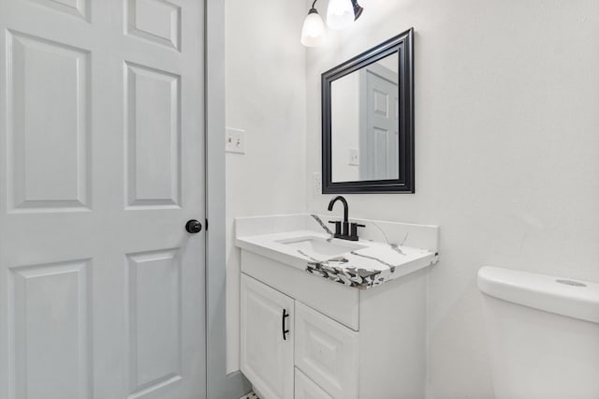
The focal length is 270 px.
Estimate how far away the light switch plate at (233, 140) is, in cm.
132.9
